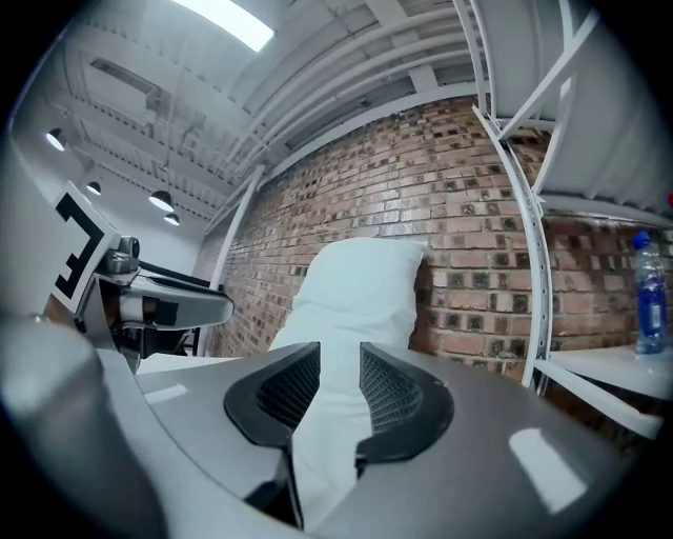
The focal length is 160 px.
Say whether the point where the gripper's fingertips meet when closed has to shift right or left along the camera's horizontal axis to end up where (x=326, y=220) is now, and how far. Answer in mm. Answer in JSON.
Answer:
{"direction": "left", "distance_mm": 58}

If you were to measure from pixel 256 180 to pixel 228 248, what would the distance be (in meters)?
0.889

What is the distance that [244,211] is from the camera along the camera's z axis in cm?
160.5

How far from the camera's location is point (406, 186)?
0.609m

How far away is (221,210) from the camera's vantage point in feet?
9.938

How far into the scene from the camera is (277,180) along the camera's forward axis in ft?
5.277

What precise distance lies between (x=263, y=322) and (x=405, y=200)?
1.007 m

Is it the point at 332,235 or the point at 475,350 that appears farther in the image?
the point at 332,235

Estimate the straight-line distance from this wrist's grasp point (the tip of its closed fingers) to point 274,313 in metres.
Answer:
0.857

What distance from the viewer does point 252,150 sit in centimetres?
153.9

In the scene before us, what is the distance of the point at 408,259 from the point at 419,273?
134 mm

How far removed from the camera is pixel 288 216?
3.686 ft

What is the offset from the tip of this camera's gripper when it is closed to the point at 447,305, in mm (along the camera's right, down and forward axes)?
(322, 65, 297)

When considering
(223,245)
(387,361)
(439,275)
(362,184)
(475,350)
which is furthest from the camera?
(223,245)

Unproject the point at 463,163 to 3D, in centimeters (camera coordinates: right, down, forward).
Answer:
(50.1, -40.9, 47.9)

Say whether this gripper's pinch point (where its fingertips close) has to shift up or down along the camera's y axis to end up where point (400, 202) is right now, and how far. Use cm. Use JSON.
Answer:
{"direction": "up", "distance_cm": 31.0}

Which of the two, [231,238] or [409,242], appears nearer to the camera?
[409,242]

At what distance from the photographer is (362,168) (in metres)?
0.812

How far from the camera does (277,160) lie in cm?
182.4

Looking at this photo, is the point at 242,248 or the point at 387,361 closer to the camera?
the point at 387,361

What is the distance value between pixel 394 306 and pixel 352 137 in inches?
49.10

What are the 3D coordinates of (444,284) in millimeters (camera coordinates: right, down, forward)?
(317, 58, 426)

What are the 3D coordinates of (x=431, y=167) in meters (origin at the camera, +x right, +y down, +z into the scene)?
(0.396, -0.415, 0.562)

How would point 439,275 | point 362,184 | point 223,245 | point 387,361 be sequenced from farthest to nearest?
point 223,245, point 362,184, point 439,275, point 387,361

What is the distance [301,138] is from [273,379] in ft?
8.191

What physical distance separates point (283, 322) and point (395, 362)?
0.817m

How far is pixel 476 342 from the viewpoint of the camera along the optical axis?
0.323 metres
